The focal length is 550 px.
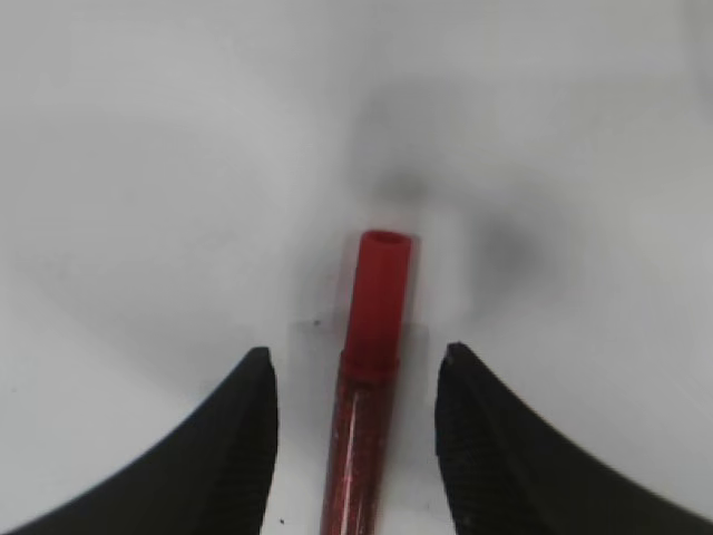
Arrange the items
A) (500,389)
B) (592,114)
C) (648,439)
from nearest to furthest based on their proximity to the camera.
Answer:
1. (500,389)
2. (592,114)
3. (648,439)

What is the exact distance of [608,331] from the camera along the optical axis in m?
0.133

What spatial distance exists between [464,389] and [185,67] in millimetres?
90

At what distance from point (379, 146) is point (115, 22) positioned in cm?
6.3

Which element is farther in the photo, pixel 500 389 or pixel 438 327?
pixel 438 327

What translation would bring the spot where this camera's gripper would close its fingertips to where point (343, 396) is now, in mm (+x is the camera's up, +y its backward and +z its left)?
(-10, -8, 2)

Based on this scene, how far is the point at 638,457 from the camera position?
14.3cm

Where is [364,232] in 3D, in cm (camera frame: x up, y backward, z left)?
(0.3, -12.8, -0.1)

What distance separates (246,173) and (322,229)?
0.072 ft

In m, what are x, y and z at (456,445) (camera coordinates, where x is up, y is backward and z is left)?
(-0.037, -0.102, -0.018)

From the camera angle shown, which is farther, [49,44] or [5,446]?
[5,446]

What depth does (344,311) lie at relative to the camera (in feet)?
0.446

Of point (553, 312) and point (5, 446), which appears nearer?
point (553, 312)

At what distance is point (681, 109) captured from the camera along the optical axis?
0.118 meters

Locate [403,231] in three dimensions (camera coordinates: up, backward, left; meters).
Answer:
(0.004, -0.129, -0.011)

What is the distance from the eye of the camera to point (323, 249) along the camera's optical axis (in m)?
0.132

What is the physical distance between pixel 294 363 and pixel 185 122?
0.065 metres

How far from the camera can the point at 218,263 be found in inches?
5.29

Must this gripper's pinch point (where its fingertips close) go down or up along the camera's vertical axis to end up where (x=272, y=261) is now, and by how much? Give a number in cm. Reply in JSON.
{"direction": "up", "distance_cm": 2.2}

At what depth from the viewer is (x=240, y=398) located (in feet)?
0.308

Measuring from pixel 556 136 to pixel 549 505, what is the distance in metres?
0.082

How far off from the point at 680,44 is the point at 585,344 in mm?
70

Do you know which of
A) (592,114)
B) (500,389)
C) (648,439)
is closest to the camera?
(500,389)

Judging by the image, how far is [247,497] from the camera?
93 millimetres

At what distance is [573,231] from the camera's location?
127mm

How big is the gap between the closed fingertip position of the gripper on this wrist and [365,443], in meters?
0.022

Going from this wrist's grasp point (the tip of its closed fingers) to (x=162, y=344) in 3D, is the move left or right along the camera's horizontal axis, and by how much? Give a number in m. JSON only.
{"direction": "left", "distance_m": 0.050}
